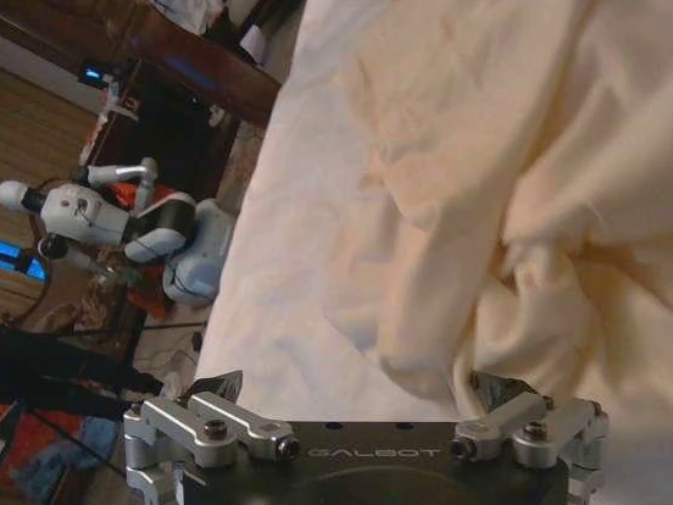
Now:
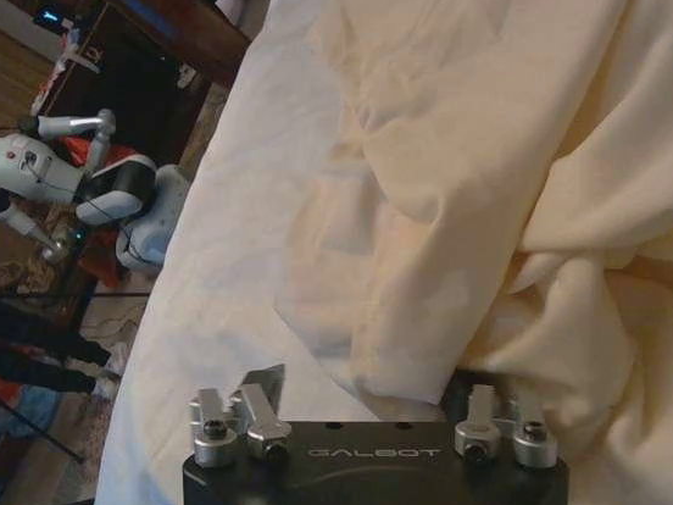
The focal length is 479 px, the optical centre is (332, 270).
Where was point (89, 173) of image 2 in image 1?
[135, 214]
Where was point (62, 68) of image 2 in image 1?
[105, 120]
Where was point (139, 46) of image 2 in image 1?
[172, 92]
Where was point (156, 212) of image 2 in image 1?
[198, 246]
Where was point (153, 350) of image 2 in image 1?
[218, 362]
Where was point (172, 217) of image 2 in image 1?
[214, 249]
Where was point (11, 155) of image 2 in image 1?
[65, 203]
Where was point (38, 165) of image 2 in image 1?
[89, 210]
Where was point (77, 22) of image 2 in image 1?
[116, 76]
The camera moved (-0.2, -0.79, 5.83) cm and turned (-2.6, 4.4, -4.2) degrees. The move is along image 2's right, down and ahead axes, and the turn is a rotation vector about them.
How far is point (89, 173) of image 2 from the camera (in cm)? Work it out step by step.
Same point in image 1: (135, 214)
Lens distortion: small
Corrected for the turn = (135, 214) rotated by (2.6, -4.4, 4.2) degrees = (95, 173)
Shift in x = 95 - 89 = 6 px, too small to triangulate
Depth by eye: about 229.0 cm
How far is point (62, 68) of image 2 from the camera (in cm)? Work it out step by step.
Same point in image 1: (105, 120)
Lens distortion: small
Corrected for the turn = (105, 120) rotated by (2.6, -4.4, 4.2) degrees = (67, 70)
Shift in x = 67 - 62 = 5 px, too small to triangulate
Depth by eye: about 279.4 cm
